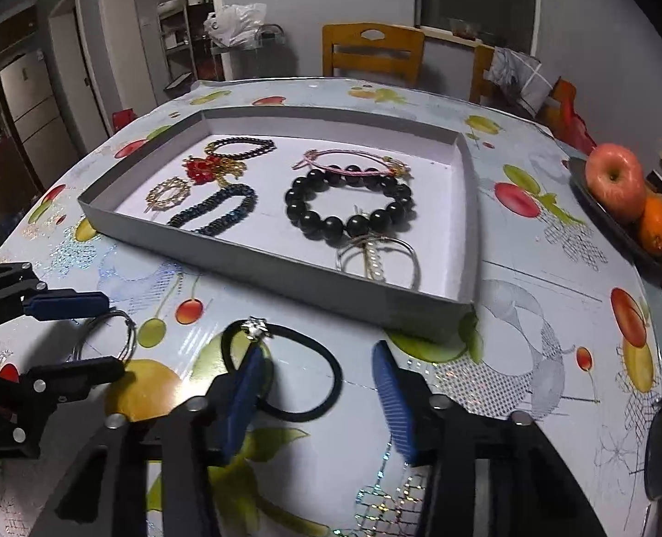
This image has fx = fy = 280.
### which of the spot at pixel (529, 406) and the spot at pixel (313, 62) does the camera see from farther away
spot at pixel (313, 62)

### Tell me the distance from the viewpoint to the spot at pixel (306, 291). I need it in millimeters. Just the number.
133

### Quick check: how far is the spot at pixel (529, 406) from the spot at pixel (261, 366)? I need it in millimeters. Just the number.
135

